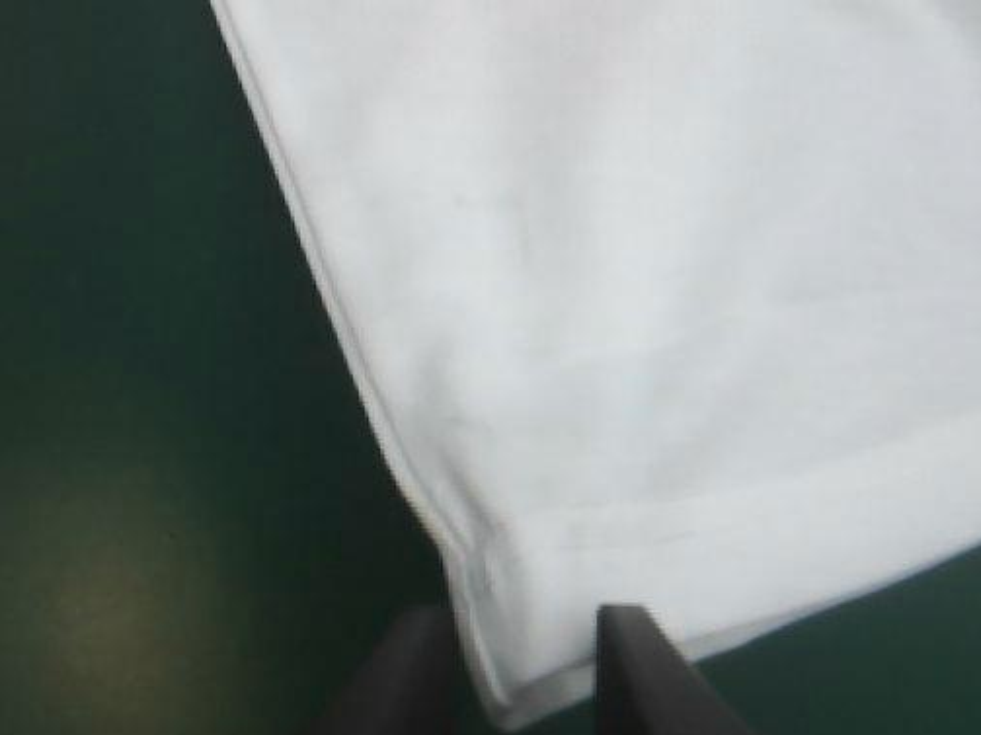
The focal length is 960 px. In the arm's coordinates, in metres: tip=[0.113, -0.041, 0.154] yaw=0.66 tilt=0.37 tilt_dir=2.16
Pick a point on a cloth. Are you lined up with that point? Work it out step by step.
Cloth: at (738, 394)
Going straight down, the gripper lands at: (519, 586)
Gap right in the image ≈ 0.042 m
Gap up in the image ≈ 0.036 m
Image right, in the arm's axes = (cos(yaw), sin(yaw)) = (cos(0.66), sin(0.66)) = (0.790, 0.613)
Image up, in the arm's axes = (-sin(yaw), cos(yaw)) = (-0.613, 0.790)
Move = gap right × image right + gap up × image up = 0.042 × (0.790, 0.613) + 0.036 × (-0.613, 0.790) = (0.011, 0.054) m
New position = tip + move = (0.113, -0.041) + (0.011, 0.054) = (0.124, 0.013) m
Length of the move = √(0.011² + 0.054²) = 0.055 m
Lined up (within 0.02 m)? 0.055 ≥ 0.02, so no
